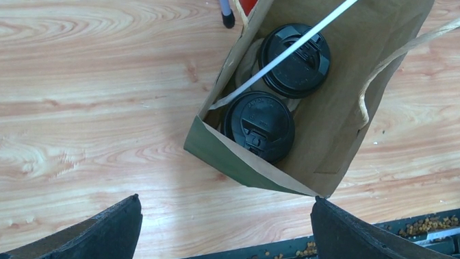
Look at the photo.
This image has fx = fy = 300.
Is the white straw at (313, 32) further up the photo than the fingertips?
Yes.
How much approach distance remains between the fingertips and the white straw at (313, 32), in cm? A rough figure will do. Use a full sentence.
Measured along the approach axis, the fingertips are short of the white straw at (313, 32) by 20 centimeters.
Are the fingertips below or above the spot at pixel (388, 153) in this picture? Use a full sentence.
In the picture, the fingertips are below the spot at pixel (388, 153).
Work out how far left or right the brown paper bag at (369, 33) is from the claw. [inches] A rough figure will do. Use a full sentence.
The left/right displacement of the brown paper bag at (369, 33) relative to the tool tip is 6 inches to the right.
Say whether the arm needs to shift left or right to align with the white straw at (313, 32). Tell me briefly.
The white straw at (313, 32) lies to the gripper's right.
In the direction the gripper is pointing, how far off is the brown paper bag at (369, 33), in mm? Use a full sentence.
Measured along the approach axis, the fingertips are short of the brown paper bag at (369, 33) by 226 millimeters.
